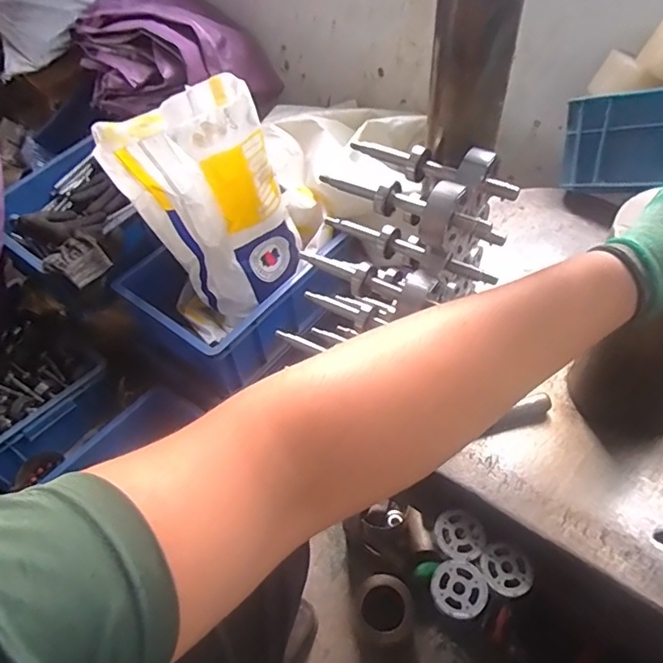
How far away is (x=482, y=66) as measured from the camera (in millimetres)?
425

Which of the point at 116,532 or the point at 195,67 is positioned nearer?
the point at 116,532

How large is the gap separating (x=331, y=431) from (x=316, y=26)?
3.890 feet

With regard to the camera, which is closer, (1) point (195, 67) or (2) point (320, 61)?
(1) point (195, 67)

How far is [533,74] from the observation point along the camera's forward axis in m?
0.998

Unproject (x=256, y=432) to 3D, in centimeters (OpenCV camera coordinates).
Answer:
(-3.8, 5.1, 26.6)

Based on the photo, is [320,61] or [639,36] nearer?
[639,36]

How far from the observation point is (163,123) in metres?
0.861

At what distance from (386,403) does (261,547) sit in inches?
3.88

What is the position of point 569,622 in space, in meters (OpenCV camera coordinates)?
(0.353, 0.432, 0.787)

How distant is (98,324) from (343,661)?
752 millimetres

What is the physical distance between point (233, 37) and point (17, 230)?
603 mm

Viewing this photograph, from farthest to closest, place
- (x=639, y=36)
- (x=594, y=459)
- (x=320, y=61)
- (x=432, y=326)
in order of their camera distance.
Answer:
(x=320, y=61) > (x=639, y=36) > (x=594, y=459) > (x=432, y=326)

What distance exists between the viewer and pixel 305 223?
1.071 meters

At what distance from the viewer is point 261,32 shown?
129.3 cm

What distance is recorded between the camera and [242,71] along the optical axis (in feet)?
3.961

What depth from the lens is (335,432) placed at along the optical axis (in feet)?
0.902

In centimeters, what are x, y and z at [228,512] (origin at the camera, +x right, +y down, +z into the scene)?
(-5.0, 8.7, 25.3)

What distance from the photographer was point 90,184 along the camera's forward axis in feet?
3.549

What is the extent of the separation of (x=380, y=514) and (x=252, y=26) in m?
1.151

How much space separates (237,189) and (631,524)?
69.0 centimetres

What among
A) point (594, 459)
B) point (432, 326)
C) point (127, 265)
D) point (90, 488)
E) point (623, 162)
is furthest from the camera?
point (127, 265)

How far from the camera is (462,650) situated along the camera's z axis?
2.698 feet
